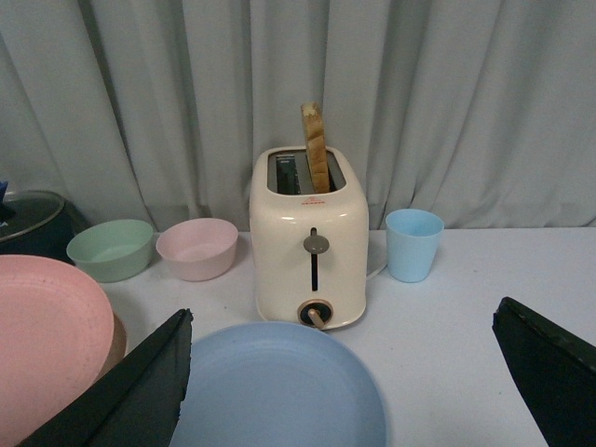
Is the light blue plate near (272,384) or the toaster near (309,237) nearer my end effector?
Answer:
The toaster.
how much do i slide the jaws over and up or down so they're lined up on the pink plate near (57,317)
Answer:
270 millimeters to the left, 213 millimeters down.
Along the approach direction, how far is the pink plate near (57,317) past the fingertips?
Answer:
~220 millimeters.
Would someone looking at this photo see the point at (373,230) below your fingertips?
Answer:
No.
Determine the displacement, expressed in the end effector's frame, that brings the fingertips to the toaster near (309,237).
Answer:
2 millimeters to the right, 117 millimeters down, 230 millimeters forward.
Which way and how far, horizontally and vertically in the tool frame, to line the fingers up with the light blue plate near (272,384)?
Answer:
35 millimeters to the left, 253 millimeters down.
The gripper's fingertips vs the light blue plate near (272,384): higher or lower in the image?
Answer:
Higher.
